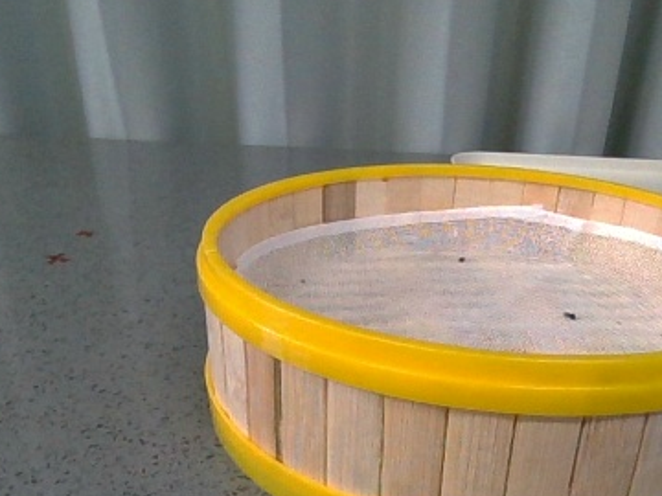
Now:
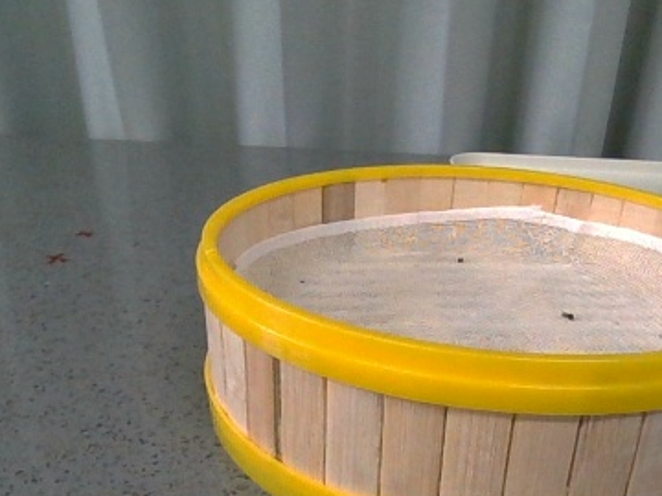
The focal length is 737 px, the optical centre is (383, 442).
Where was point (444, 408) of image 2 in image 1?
[445, 409]
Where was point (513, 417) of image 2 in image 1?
[515, 418]
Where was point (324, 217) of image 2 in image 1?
[325, 217]
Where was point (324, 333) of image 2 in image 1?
[325, 333]
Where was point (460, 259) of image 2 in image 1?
[462, 259]
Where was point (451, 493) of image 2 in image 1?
[452, 494]
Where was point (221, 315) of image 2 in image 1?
[221, 314]
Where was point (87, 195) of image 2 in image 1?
[87, 195]
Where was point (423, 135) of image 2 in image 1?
[424, 134]
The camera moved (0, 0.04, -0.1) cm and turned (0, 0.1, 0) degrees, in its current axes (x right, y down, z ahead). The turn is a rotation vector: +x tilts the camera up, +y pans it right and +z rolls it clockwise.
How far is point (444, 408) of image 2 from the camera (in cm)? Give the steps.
Same point in image 1: (445, 409)
Lens distortion: small
With the camera's turn undone = (445, 409) rotated by (0, -0.1, 0) degrees = (444, 409)
Parallax in y = 409 - 408 = 1 px, too small to triangulate
Depth by eye ≈ 19.0 cm
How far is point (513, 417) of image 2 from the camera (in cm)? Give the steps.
Same point in image 1: (515, 418)
Lens distortion: small
With the camera's turn undone = (515, 418) rotated by (0, -0.1, 0) degrees = (514, 418)
Parallax in x = 514 - 513 = 1 px, too small to triangulate
Depth by eye ≈ 18.8 cm
